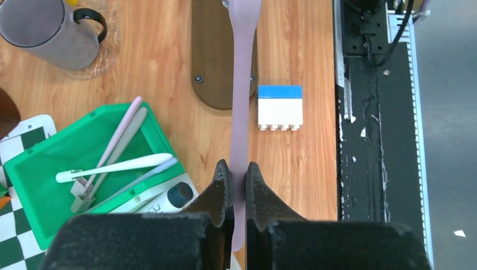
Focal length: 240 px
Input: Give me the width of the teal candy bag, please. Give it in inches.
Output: I can't find the teal candy bag in this picture.
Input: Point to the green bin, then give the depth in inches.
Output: (34,169), 12.4 in
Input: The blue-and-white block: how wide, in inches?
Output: Approximately 2.5 in.
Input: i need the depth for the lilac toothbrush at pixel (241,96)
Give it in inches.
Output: Approximately 3.9 in.
